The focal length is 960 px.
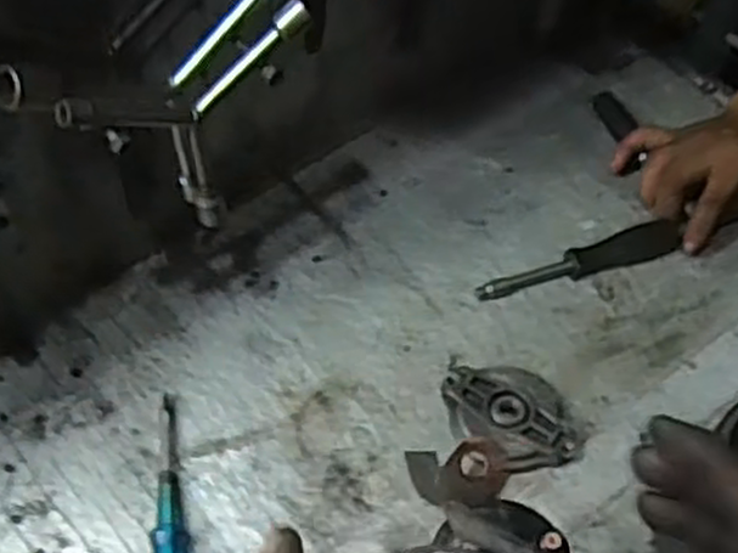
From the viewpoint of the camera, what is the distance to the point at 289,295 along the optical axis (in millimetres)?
693

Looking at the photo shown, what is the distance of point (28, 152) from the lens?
56.1cm

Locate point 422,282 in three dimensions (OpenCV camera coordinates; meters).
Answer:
(0.038, 0.005, 0.704)

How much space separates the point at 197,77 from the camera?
0.503m

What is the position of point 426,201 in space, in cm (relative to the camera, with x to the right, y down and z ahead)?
(4.2, -5.6, 74.4)

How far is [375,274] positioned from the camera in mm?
707

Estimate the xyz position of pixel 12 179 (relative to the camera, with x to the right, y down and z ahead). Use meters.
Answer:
(-0.213, -0.058, 0.569)

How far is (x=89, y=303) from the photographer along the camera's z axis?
685 mm

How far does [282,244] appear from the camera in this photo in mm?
718

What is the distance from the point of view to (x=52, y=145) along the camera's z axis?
0.568m

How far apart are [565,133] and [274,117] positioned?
9.46 inches

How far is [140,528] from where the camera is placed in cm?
58.8

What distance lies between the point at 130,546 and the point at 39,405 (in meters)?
0.122

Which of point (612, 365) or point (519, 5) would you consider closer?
point (612, 365)

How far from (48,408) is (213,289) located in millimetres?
143

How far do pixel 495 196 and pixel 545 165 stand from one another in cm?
5.1

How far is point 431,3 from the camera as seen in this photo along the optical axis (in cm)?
70.7

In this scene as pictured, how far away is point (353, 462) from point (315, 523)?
49mm

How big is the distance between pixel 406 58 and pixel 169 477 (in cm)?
35.5
